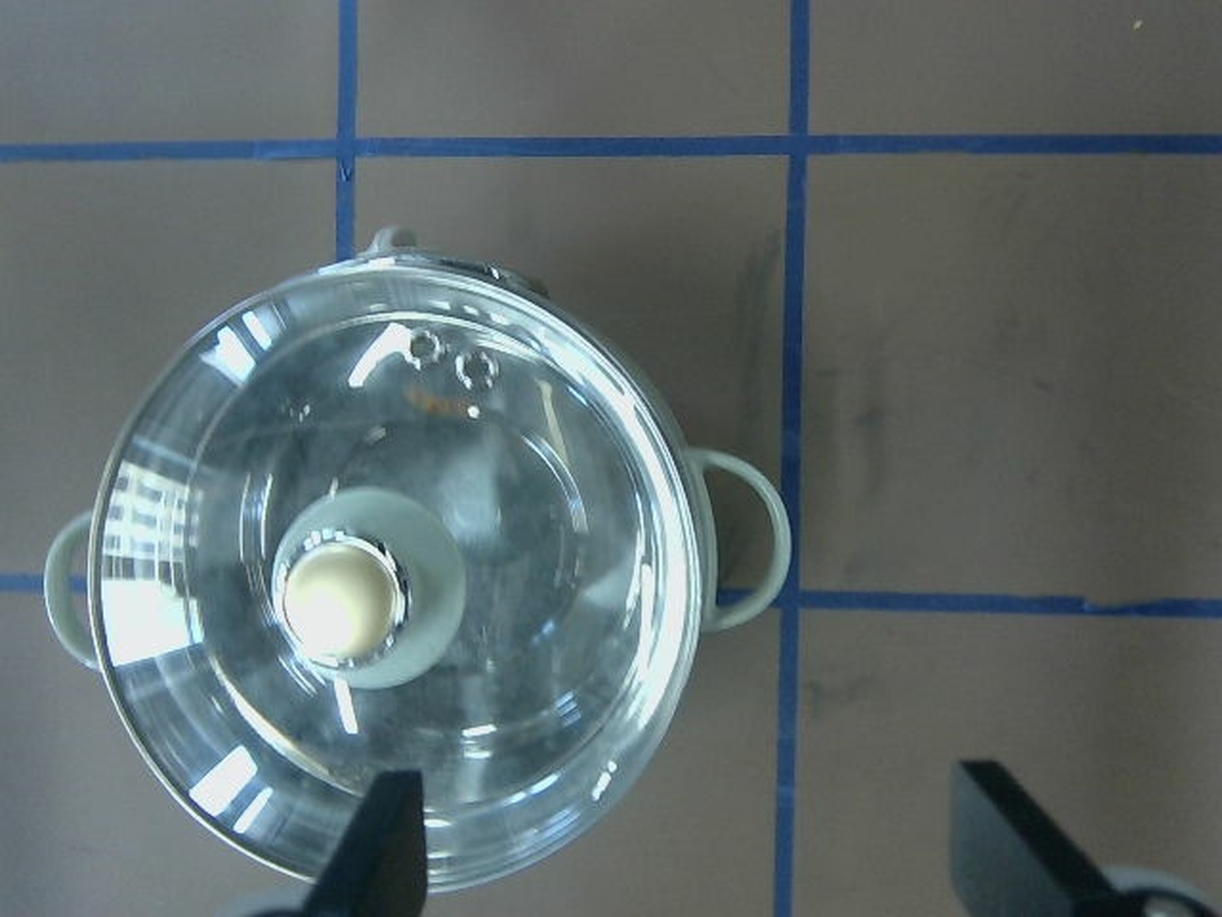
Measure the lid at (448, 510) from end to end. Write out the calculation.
Actual size ≈ 24.7 cm
Opposite edges: (213, 829), (581, 331)
Apparent size = √((581 − 213)² + (829 − 331)²) = 619 px
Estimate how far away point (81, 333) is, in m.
0.49
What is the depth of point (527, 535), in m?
0.41
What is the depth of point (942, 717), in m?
0.47
